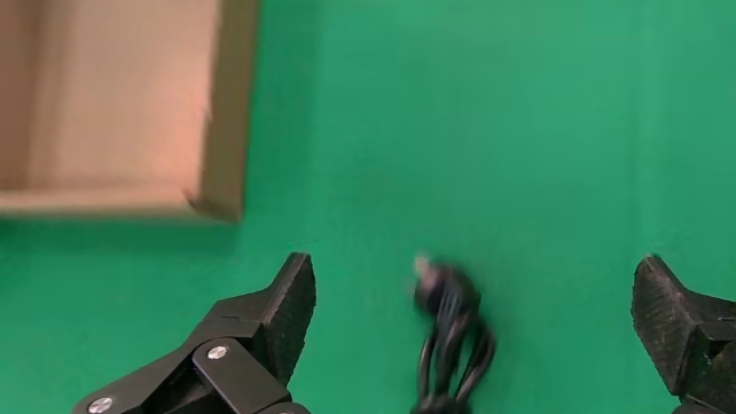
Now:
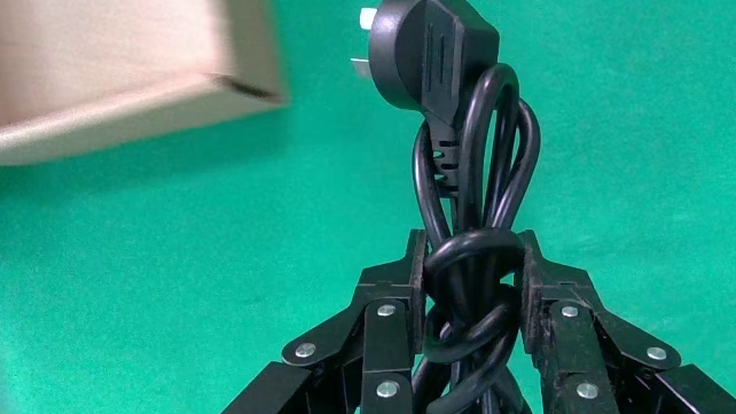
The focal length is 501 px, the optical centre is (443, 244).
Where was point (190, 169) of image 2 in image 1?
[147, 251]
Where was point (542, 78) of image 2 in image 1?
[442, 248]
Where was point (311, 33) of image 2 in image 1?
[275, 172]
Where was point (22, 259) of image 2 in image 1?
out of view
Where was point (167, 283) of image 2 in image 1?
[94, 344]
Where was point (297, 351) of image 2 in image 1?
on the gripper
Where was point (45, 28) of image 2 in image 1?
[68, 116]
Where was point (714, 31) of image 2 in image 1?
[573, 243]
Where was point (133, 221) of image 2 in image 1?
[83, 283]
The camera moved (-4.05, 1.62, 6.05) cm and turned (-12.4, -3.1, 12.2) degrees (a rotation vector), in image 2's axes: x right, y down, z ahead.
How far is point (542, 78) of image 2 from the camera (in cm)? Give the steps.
Match in image 1: (442, 248)
Lens distortion: small
Without the rotation = (442, 248) rotated by (12.4, 3.1, -12.2) degrees = (458, 136)
Disparity in x = 458 − 542 = -84 px
Pixels from centre = 458 − 443 = 15 px
Depth = (focal length × move right − pixels from centre × move ahead) / disparity = (501 × (-4.05) − 15 × 6.05) / (-84) = (-2029.05 − 90.75) / (-84) = -2119.8 / (-84) = 25.2 cm
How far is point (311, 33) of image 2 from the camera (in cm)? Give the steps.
Match in image 1: (275, 172)
Lens distortion: small
Without the rotation = (275, 172) rotated by (12.4, 3.1, -12.2) degrees = (274, 96)
Disparity in y = 96 − 33 = 63 px
Pixels from centre = 96 − 244 = -148 px
Depth = (focal length × move down − pixels from centre × move ahead) / disparity = (501 × 1.62 − (-148) × 6.05) / 63 = (811.62 − (-895.4)) / 63 = 1707.02 / 63 = 27.1 cm
